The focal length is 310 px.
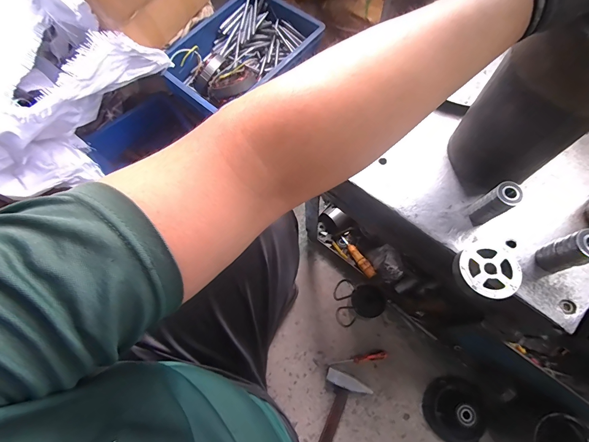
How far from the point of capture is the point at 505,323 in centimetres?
51.6

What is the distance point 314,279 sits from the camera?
90.3 cm

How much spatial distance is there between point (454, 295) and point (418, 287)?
0.087 meters

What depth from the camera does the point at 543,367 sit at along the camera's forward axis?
0.568m

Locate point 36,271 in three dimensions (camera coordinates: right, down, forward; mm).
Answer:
(-130, 25, 159)

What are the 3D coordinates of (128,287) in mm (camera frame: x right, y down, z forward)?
(-94, 38, 178)

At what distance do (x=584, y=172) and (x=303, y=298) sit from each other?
655 millimetres

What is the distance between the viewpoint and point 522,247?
18.28 inches

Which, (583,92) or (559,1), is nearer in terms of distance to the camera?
(559,1)

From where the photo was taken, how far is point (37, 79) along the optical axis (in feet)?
2.461

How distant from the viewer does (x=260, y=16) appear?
3.175ft

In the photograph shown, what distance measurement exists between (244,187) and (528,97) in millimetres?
340

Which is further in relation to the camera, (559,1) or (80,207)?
(559,1)

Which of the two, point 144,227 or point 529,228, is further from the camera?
point 529,228

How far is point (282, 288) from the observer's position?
0.479 meters

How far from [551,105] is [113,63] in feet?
2.686

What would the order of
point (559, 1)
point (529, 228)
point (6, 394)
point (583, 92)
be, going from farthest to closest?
point (529, 228)
point (583, 92)
point (559, 1)
point (6, 394)

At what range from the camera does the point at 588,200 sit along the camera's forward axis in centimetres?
47.8

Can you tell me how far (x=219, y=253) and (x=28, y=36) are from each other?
87.9 cm

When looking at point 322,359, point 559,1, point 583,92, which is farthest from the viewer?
point 322,359

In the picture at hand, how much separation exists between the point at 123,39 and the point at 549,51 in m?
0.806

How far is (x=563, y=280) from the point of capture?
17.40 inches

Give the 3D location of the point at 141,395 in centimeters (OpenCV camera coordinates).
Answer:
(-12.4, 14.2, 25.6)
